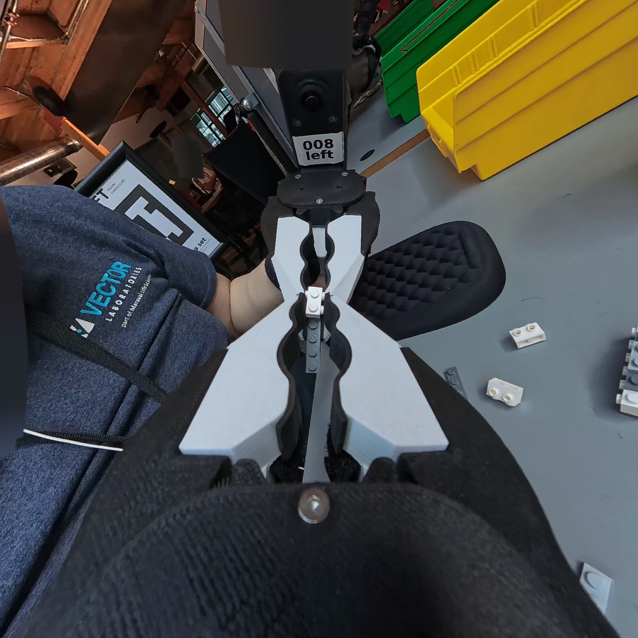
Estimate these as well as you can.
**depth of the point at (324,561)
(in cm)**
4.3 cm, roughly.

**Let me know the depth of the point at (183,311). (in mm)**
That's 301 mm.

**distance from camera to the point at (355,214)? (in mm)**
The depth is 203 mm.

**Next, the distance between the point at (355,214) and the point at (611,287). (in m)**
The distance is about 0.172 m.

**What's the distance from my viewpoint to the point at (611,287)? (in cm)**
Its depth is about 17.0 cm.

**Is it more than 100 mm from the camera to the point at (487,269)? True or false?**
True.

